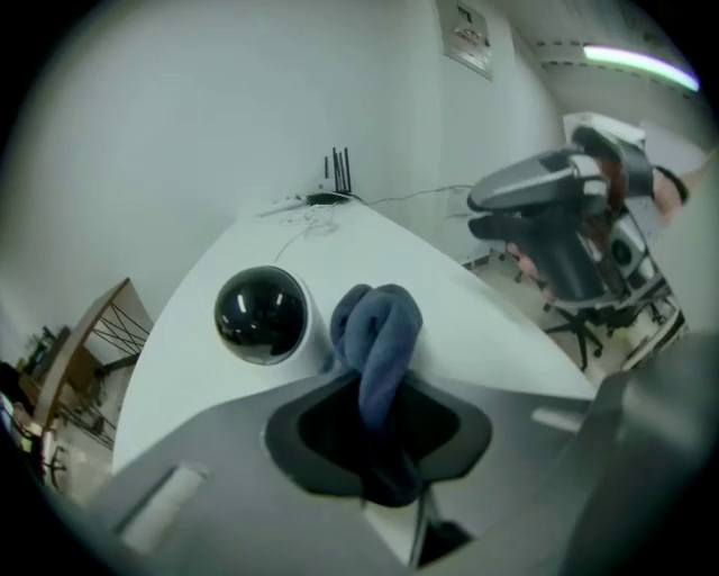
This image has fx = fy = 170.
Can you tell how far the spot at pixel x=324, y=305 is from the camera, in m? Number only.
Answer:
0.222
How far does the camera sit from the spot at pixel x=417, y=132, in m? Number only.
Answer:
0.726
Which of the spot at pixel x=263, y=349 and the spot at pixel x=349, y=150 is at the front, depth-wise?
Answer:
spot at pixel x=263, y=349
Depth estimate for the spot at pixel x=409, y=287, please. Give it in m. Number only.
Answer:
0.237
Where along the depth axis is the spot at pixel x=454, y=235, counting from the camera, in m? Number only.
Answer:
1.104
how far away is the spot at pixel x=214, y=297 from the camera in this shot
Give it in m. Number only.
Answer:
0.247
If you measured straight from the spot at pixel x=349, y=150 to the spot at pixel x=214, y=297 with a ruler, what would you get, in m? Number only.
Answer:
0.913
